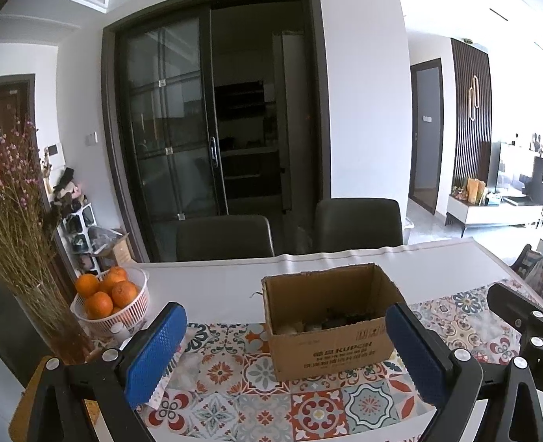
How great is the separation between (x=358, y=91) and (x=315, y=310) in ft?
4.491

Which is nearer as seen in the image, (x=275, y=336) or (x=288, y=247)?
(x=275, y=336)

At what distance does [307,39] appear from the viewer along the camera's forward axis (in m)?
1.305

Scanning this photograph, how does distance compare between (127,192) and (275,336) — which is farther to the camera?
(127,192)

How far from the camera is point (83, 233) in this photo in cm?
146.0

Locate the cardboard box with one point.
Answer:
(330, 322)

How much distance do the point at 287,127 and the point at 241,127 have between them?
5.867 feet

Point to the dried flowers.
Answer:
(3,204)

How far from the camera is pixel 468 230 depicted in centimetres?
210.0

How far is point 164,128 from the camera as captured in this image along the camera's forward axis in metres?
1.509

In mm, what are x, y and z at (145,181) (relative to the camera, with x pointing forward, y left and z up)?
(1656, 965, 310)

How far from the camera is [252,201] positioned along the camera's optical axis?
348.4 centimetres

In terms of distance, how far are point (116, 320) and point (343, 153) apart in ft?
4.799

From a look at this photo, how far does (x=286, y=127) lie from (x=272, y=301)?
1.421 metres

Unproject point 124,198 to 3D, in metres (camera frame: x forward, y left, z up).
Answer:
(1.597, 1.122, 0.182)

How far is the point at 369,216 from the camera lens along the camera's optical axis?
0.932 m

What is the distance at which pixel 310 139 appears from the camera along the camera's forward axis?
5.361 feet

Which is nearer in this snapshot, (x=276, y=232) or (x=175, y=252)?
(x=175, y=252)

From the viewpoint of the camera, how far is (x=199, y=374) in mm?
404
